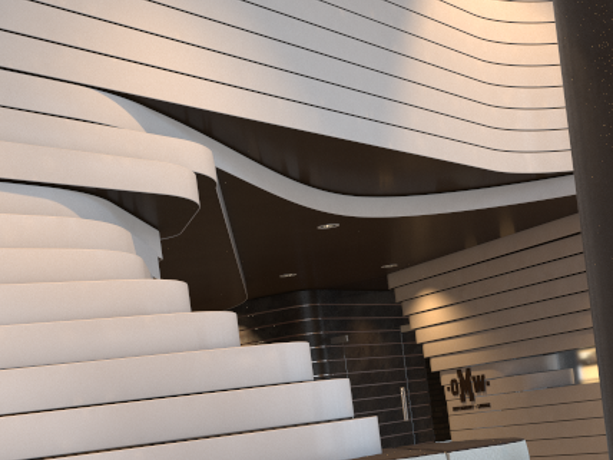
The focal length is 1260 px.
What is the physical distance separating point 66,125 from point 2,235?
3.00 feet

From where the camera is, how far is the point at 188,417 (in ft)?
16.5

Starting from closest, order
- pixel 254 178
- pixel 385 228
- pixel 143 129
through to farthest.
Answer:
1. pixel 143 129
2. pixel 254 178
3. pixel 385 228

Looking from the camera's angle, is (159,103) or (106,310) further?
(159,103)

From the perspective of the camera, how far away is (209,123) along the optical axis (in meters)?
7.65

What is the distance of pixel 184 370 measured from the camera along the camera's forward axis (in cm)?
516

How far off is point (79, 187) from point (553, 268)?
24.1 feet

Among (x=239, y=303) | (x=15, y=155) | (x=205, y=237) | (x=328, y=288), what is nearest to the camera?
(x=15, y=155)

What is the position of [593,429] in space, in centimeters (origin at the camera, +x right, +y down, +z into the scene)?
(291, 199, 1254)

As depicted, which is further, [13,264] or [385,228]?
[385,228]

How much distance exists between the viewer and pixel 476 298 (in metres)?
14.1

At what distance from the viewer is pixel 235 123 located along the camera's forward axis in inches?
305

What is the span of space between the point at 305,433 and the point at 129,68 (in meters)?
2.57

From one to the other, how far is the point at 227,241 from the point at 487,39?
2739 millimetres

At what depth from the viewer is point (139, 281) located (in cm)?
556

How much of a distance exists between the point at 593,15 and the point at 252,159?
593cm

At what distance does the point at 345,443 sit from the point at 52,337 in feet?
4.13

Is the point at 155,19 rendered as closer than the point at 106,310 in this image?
No

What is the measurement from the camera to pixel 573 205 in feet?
38.0

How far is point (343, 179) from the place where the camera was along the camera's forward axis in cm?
994

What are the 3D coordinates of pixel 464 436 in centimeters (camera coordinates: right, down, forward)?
(183, 237, 1440)

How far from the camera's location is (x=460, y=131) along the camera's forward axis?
9.92 metres

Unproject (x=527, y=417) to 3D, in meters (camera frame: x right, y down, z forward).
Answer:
(2.39, 2.01, 13.43)
